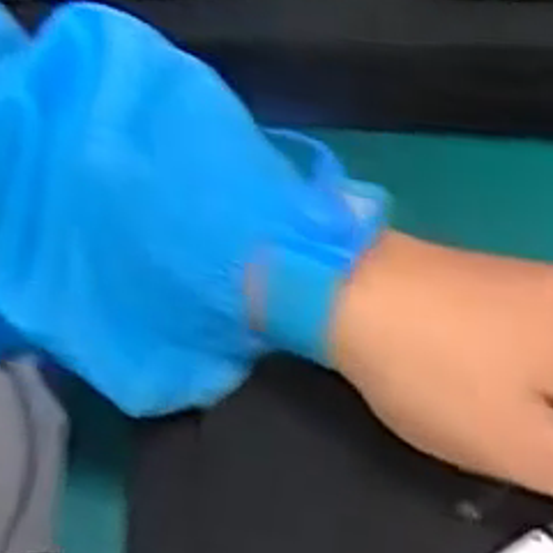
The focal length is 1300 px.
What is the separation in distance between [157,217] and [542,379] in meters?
0.12

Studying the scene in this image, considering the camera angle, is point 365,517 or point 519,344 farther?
point 365,517

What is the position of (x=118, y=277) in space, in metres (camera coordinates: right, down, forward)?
(-0.044, 0.000, 0.369)

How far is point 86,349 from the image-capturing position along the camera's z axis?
0.37 m

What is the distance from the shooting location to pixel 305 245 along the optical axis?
1.184 feet

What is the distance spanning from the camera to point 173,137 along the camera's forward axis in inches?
14.73

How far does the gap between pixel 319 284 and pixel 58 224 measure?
0.245 feet

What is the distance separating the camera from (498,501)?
37.5 cm

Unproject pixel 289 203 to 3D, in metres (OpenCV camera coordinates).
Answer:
(0.004, -0.020, 0.368)

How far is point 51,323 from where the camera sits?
372 mm

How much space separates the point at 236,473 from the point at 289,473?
0.02 meters

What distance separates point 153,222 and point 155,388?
51 millimetres

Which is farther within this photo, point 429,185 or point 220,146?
point 429,185

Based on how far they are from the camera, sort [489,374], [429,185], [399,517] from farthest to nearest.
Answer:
[429,185] > [399,517] > [489,374]

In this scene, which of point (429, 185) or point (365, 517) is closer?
point (365, 517)

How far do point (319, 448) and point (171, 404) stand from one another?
46mm

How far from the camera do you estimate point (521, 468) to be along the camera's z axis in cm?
35.1

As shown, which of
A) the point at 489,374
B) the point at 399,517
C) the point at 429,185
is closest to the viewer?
the point at 489,374

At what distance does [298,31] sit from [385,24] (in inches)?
1.22

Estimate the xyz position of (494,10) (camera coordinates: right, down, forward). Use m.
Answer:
(0.077, -0.095, 0.457)

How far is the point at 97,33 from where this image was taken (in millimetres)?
396

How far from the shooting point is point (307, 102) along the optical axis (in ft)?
1.56

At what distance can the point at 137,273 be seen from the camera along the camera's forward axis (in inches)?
14.49
